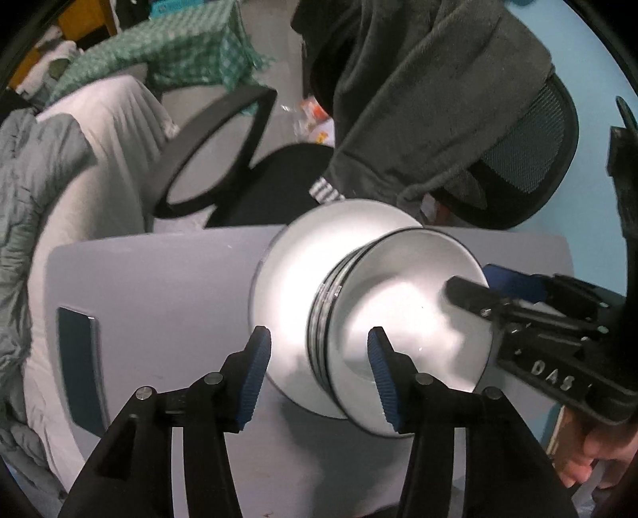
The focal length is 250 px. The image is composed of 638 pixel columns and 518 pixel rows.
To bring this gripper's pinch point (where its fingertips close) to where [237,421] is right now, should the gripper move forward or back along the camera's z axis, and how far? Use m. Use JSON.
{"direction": "back", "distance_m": 0.066}

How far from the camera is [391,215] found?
0.18 m

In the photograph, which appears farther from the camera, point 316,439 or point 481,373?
point 316,439

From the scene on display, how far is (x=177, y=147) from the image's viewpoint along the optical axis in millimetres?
258

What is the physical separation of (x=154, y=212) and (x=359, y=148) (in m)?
0.35

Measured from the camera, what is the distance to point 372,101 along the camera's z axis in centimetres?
30.9

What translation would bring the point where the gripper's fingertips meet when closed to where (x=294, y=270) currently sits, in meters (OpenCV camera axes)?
(-0.016, -0.033, 0.030)

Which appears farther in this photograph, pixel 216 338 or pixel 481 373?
pixel 216 338

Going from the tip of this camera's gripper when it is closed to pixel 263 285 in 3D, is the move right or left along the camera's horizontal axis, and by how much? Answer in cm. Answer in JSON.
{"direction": "left", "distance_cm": 3.5}

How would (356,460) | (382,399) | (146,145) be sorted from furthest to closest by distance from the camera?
(146,145) > (356,460) > (382,399)

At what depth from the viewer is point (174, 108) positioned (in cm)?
84.1

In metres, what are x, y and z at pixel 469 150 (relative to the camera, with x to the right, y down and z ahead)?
(0.238, -0.185, 0.299)

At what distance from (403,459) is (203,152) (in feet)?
3.67

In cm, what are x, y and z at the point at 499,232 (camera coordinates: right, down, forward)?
(24.7, -4.9, 26.5)

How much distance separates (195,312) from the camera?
0.19 m

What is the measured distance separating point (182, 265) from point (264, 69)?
1.31m

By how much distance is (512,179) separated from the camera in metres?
0.28

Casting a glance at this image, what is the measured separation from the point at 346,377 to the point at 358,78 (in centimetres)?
37.6

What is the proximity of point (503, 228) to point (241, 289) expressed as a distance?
1.360 feet

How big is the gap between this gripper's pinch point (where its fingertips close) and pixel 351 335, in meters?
0.02

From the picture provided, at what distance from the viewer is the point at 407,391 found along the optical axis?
0.07 metres

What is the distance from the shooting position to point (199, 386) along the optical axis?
71 mm

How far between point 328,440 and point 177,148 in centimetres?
38.8

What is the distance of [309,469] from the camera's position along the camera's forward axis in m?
0.19

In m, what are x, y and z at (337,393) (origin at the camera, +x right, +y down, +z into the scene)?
(0.008, 0.050, 0.089)

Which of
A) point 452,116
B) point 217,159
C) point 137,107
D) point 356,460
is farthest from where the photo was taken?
point 217,159
